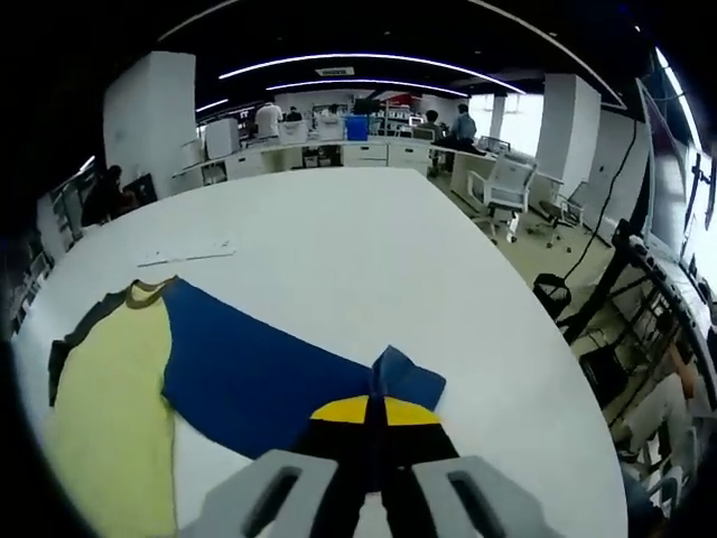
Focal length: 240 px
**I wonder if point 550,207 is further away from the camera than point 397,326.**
Yep.

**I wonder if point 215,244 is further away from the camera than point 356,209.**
Nope.

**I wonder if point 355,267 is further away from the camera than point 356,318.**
Yep.

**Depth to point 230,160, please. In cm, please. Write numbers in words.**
One hundred seventy-one centimetres.

